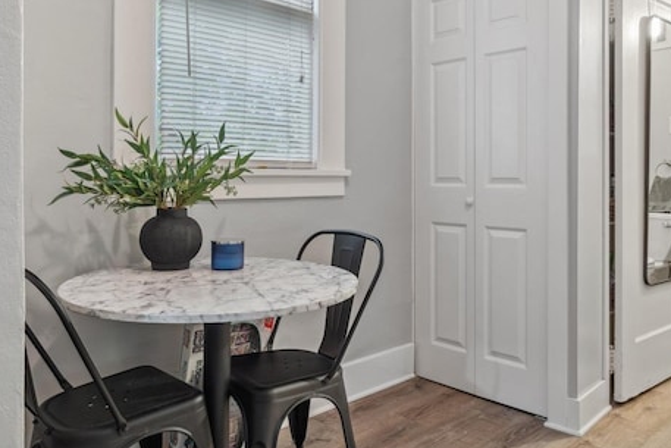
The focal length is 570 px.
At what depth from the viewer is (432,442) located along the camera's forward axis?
2375 millimetres

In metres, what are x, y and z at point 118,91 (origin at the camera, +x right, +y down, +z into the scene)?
(-0.74, -0.46, 2.02)

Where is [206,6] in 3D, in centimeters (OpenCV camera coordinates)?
(-51, -86, 228)

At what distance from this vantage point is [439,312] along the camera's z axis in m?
3.01

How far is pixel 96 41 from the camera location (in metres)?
1.97

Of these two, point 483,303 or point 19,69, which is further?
point 483,303

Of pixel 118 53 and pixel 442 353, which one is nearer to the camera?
pixel 118 53

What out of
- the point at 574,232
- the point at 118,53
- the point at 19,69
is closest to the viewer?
the point at 19,69

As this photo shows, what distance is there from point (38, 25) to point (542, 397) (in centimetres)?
243

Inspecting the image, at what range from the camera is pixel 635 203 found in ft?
9.11

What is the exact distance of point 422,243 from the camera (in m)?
3.07

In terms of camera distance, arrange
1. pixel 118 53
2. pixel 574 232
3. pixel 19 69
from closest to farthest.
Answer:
pixel 19 69
pixel 118 53
pixel 574 232

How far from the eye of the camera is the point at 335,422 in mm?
2595

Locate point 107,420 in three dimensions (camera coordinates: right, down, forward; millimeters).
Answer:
(-557, 483, 1499)

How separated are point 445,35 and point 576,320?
1531 millimetres

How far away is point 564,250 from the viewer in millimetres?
2397

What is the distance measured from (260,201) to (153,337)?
661mm

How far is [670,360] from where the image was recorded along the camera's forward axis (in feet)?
9.91

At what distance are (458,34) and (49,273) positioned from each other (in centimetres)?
208

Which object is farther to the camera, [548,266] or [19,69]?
[548,266]

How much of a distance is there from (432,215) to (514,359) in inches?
32.5

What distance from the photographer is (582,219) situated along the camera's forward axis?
238 cm

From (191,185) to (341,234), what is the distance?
23.9 inches
